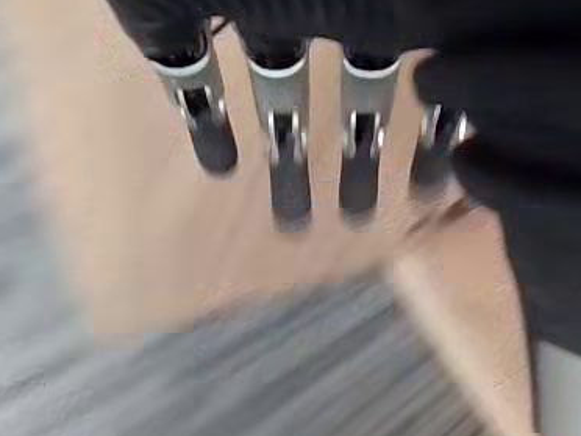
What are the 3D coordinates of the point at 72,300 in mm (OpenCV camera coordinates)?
(-237, 91, 534)

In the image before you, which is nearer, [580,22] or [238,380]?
[580,22]

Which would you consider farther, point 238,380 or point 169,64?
point 238,380

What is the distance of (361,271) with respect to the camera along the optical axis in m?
0.618

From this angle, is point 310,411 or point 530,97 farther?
point 310,411

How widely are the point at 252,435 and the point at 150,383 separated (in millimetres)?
129

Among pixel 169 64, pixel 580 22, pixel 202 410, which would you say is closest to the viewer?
pixel 580 22

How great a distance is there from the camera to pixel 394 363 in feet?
1.940

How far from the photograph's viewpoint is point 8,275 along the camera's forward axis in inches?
20.76

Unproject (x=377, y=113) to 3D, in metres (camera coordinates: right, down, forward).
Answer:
(0.028, -0.033, 0.165)

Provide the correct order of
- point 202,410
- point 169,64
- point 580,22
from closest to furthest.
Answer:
1. point 580,22
2. point 169,64
3. point 202,410

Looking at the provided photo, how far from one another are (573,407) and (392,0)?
0.213 feet

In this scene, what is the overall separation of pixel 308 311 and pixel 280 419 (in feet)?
0.432

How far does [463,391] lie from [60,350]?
1.588ft

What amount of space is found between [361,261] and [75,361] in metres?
0.350

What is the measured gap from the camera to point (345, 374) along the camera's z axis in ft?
1.889

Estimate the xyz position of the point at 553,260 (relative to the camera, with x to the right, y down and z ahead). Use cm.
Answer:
(3.4, 0.6, 6.3)

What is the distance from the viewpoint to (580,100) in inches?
2.05

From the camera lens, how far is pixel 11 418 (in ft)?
1.629

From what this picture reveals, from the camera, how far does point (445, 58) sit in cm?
6.9

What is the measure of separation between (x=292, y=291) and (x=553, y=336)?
52.5cm

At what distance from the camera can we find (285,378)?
0.560 m

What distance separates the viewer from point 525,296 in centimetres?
7.2
